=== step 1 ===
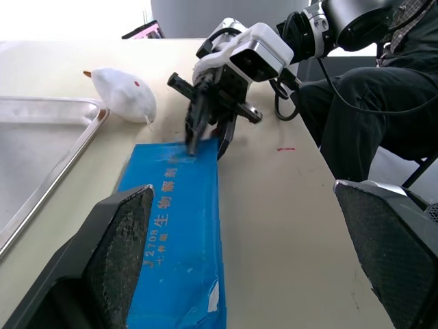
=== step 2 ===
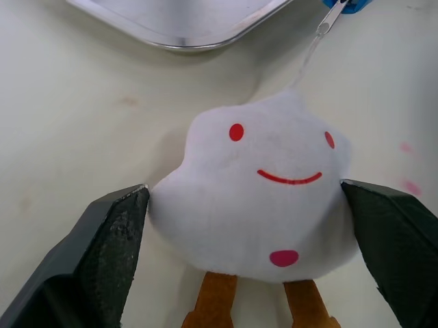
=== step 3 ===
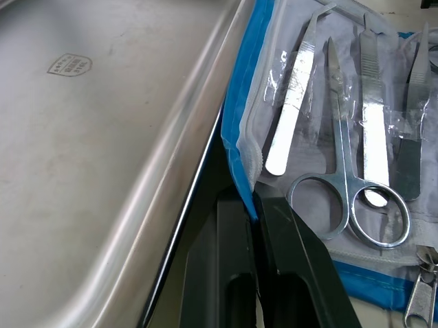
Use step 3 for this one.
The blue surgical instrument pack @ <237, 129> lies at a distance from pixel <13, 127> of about 12.0 cm.
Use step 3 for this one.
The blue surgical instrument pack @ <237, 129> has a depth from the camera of 9.5 cm.
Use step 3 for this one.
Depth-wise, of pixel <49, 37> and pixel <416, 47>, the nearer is pixel <416, 47>.
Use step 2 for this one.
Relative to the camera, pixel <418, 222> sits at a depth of 6.6 cm.
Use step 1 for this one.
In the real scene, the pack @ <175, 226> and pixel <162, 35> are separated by 100.6 cm, point to point.
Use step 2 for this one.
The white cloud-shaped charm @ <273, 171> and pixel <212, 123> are 3.3 cm apart.
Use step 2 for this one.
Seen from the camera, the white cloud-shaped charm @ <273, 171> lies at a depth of 9.4 cm.
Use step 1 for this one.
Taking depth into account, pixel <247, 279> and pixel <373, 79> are 76.6 cm apart.
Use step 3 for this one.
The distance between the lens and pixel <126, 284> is 8.2 cm.
